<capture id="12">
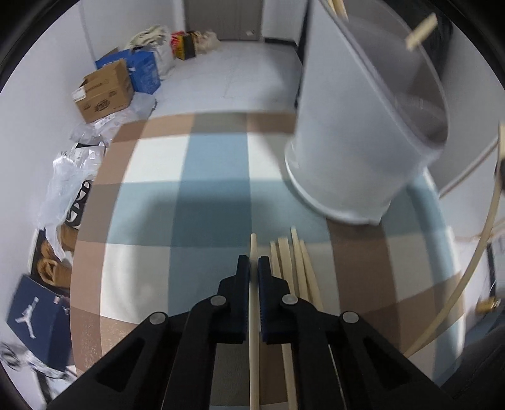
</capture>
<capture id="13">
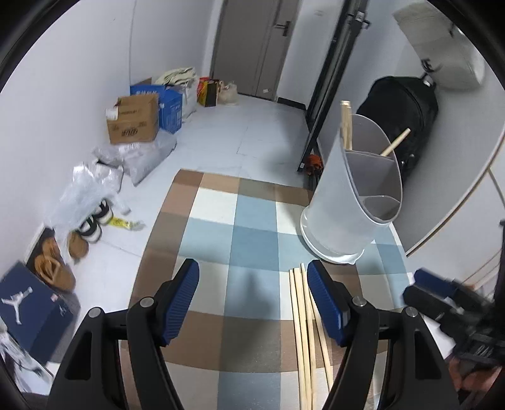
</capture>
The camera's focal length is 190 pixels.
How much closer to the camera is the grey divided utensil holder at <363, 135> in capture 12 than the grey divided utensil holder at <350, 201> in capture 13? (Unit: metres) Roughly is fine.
0.10m
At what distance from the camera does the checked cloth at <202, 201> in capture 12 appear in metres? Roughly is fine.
0.16m
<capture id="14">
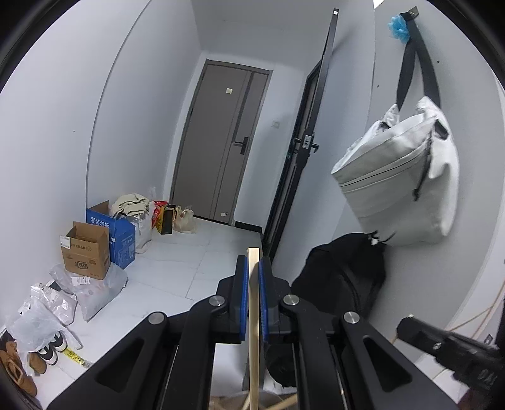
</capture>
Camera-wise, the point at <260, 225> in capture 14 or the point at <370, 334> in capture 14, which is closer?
the point at <370, 334> in capture 14
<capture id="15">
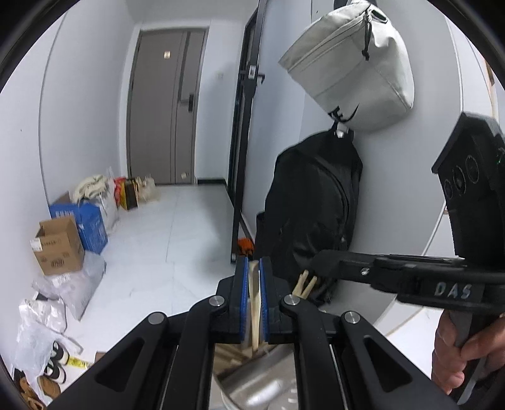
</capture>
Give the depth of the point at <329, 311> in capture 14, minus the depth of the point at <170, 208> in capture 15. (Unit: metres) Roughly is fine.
-1.29m
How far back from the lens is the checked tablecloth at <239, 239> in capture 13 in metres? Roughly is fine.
0.25m
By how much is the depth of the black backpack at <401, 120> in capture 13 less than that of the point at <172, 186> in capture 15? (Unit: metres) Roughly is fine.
1.86m
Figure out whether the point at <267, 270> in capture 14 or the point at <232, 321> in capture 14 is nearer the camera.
the point at <232, 321> in capture 14
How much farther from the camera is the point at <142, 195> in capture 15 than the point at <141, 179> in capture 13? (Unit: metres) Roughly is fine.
0.80m
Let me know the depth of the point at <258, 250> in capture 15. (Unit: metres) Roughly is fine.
0.58m
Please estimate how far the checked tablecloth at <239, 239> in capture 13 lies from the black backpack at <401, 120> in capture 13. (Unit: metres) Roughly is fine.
0.42m
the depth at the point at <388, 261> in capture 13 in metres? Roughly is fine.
0.27m
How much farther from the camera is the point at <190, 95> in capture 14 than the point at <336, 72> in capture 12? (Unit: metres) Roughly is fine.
1.84m
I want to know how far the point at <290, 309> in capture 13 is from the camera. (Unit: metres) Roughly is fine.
0.20m
